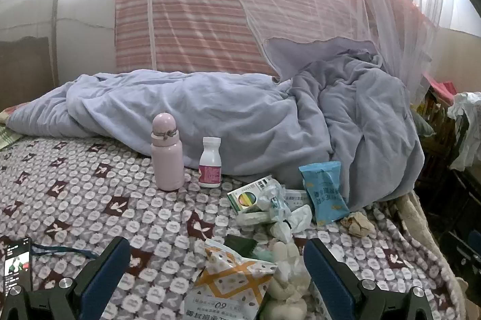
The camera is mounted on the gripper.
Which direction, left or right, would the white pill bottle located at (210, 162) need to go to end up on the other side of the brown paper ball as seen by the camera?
right
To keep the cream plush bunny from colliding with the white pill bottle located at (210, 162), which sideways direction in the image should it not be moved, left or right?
left
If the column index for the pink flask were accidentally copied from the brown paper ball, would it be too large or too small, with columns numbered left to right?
too large
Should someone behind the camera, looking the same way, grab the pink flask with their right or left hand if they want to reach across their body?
right
